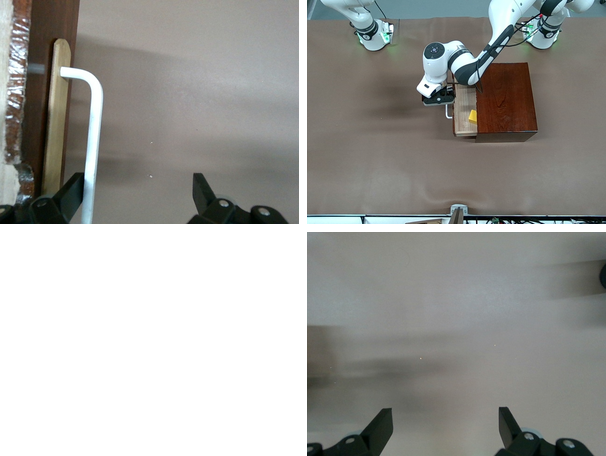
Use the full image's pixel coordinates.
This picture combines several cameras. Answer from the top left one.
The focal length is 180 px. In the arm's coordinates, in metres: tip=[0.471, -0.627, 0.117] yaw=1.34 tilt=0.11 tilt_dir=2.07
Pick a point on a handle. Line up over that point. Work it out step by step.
Handle: at (92, 140)
Spot straight below the gripper: (138, 152)
Error right in the picture ≈ -0.034 m
Error up in the picture ≈ 0.044 m
Picture right, in the arm's axes = (cos(yaw), sin(yaw)) = (cos(1.34), sin(1.34)) = (0.229, 0.973)
Picture up, in the arm's axes = (-sin(yaw), cos(yaw)) = (-0.973, 0.229)
Move = error right * picture right + error up * picture up = -0.034 * (0.229, 0.973) + 0.044 * (-0.973, 0.229) = (-0.051, -0.023) m
New position = tip + move = (0.471, -0.627) + (-0.051, -0.023) = (0.420, -0.650) m
Length of the move = sqrt((-0.051)^2 + (-0.023)^2) = 0.056 m
Lined up before the move (within 0.02 m)? 0.056 >= 0.02, so no
